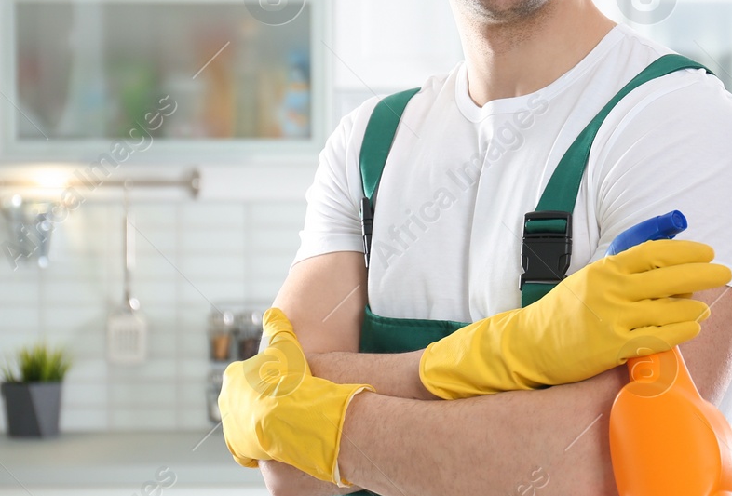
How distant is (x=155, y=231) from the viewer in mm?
2718

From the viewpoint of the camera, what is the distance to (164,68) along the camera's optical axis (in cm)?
244

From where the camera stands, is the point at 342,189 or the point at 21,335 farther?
the point at 21,335

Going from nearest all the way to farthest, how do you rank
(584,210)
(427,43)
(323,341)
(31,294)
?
(584,210) → (323,341) → (427,43) → (31,294)

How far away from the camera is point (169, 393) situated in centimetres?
274

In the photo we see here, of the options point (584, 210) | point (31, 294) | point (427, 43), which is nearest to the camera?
point (584, 210)

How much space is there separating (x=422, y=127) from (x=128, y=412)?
178 centimetres

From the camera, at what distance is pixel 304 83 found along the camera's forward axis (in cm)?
240

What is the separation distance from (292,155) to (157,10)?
0.42 metres

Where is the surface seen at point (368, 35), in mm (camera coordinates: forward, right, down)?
(2340, 5, -437)

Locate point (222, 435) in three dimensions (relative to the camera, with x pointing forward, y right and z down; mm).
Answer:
(2593, -315, 414)

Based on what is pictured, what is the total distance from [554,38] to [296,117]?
1392 mm

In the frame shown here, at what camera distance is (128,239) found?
2695 millimetres

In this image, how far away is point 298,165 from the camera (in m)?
2.38

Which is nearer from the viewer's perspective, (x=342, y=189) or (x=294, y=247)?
(x=342, y=189)

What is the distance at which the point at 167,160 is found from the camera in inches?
95.5

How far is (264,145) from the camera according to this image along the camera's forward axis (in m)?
2.42

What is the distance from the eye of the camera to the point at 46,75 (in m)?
2.45

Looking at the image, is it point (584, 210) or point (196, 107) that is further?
point (196, 107)

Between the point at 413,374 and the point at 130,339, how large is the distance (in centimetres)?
174

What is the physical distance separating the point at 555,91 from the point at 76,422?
78.2 inches

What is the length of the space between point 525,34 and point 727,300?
0.32m

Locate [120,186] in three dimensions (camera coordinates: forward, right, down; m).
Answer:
(2.72, -0.57, -0.15)
